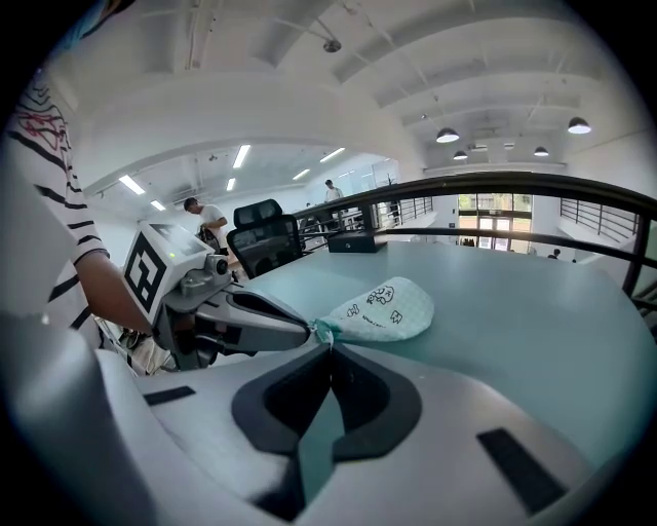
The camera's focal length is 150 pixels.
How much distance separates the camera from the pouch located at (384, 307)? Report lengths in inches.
Its depth is about 9.6 in.
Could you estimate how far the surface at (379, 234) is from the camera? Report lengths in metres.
I'd estimate 0.625 m.
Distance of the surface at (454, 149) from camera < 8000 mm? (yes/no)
yes
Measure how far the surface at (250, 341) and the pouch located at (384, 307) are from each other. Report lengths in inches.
About 7.9 in.
